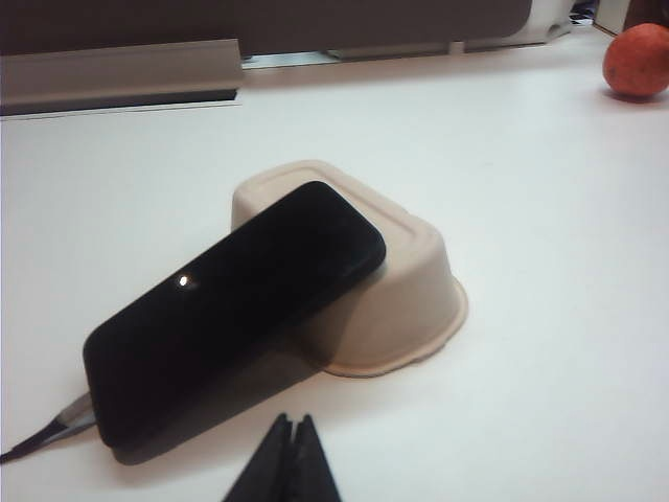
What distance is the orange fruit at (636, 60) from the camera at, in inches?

around 20.4 inches

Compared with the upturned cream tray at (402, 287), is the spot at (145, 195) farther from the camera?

yes

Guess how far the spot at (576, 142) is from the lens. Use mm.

around 466 millimetres

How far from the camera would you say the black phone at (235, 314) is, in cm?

around 23.6 centimetres

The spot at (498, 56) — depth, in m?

around 0.710 metres

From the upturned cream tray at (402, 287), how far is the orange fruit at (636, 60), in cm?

around 45.8 centimetres

